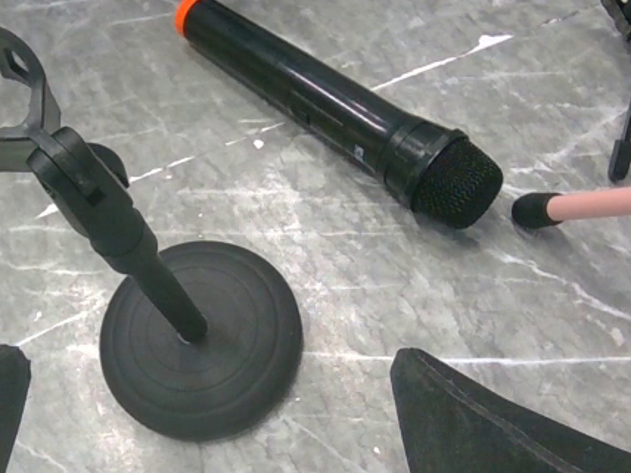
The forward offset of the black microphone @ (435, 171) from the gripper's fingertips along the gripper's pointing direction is 6.9 in.
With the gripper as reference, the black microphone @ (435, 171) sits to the right.
